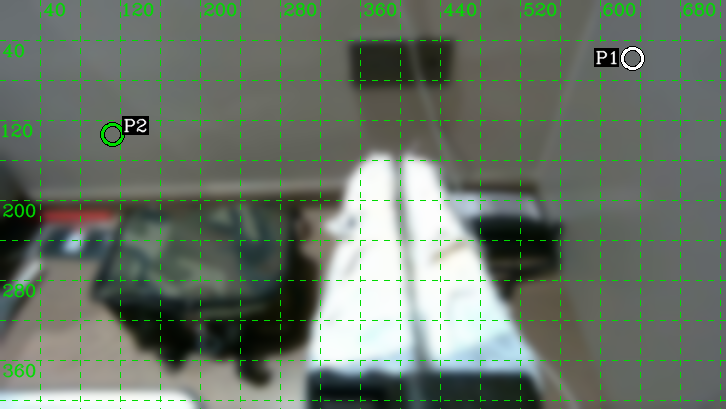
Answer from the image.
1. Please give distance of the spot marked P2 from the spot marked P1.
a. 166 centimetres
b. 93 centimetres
b
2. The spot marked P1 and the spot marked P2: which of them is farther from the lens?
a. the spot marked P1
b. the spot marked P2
b
